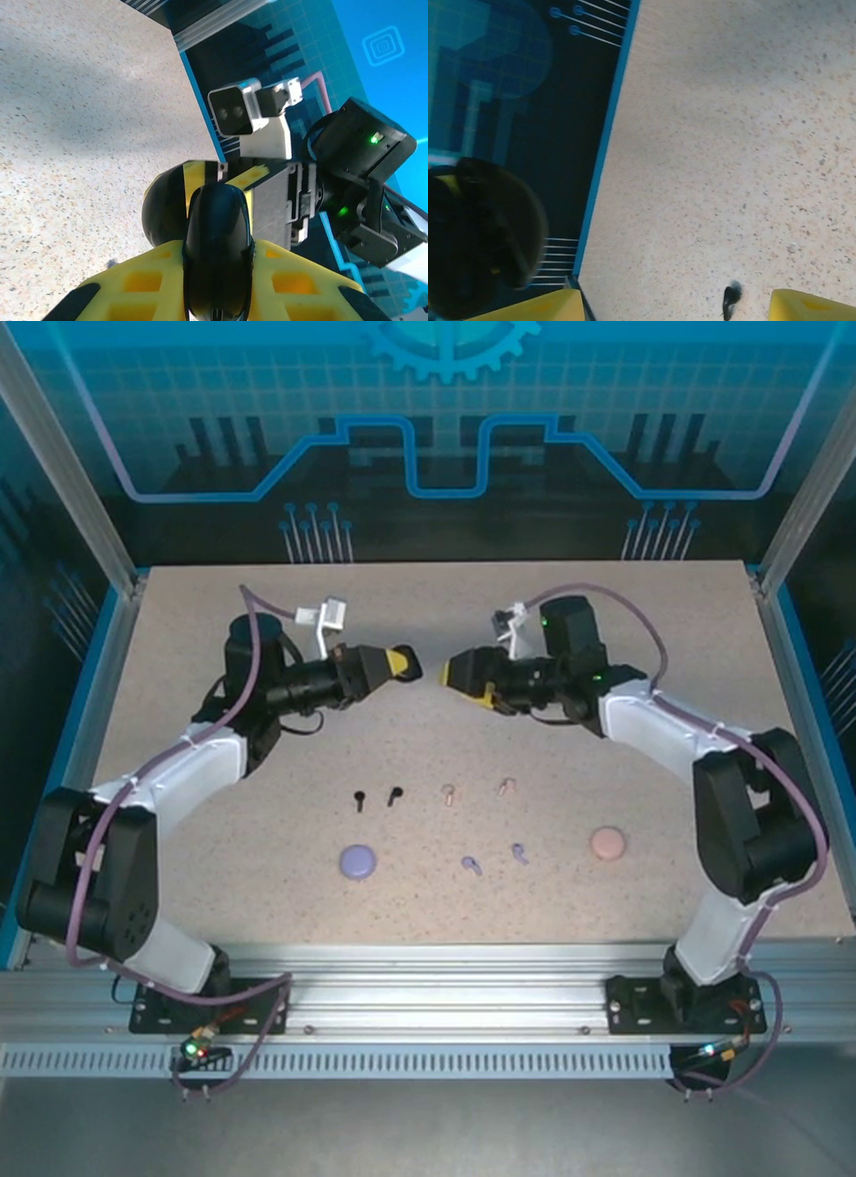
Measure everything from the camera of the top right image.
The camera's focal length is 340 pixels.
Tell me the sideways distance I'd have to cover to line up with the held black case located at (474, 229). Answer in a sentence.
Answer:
Compared with the fingertips, the held black case located at (474, 229) sits off to the side by 6.4 centimeters left.
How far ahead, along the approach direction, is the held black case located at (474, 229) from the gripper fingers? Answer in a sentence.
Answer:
Depth-wise, along the approach, the held black case located at (474, 229) lies in front of the fingers by 1.9 centimeters.
